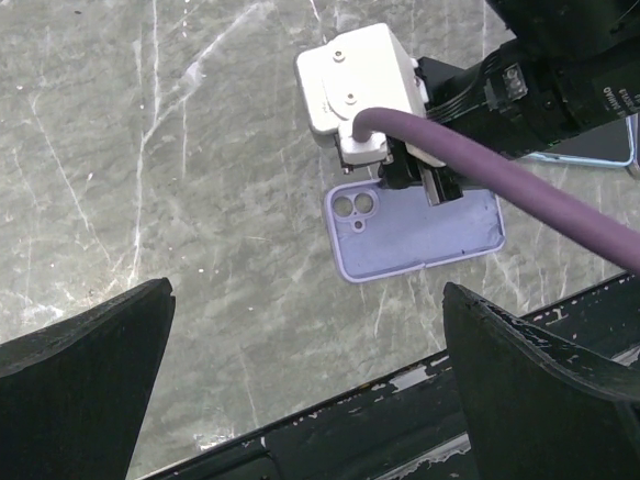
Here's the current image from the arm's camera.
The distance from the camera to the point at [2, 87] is 31.8 centimeters.
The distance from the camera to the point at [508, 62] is 22.8 centimeters.
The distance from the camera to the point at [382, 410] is 35.9 centimeters.
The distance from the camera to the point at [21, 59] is 32.4 centimeters.
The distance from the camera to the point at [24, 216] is 31.1 centimeters.
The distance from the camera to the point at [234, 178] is 35.3 centimeters.
